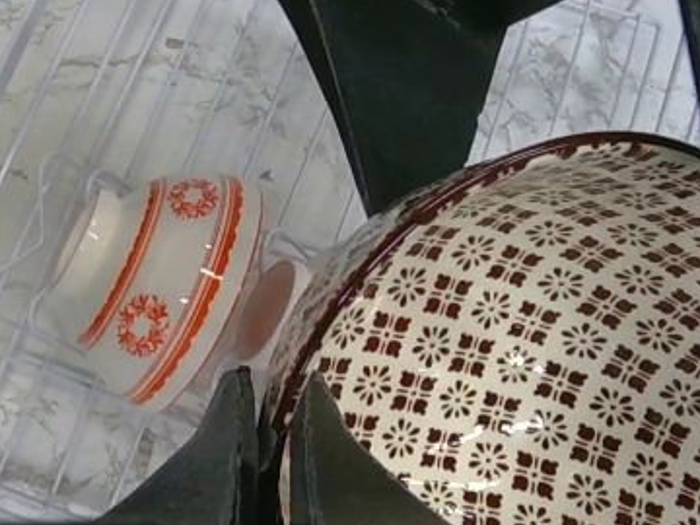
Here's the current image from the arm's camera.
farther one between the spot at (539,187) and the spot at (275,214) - The spot at (275,214).
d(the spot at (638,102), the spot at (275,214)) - 0.223 m.
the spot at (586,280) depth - 0.173 m.
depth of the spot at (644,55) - 0.471 m.
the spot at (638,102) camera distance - 0.463 m.
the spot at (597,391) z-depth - 0.181 m.
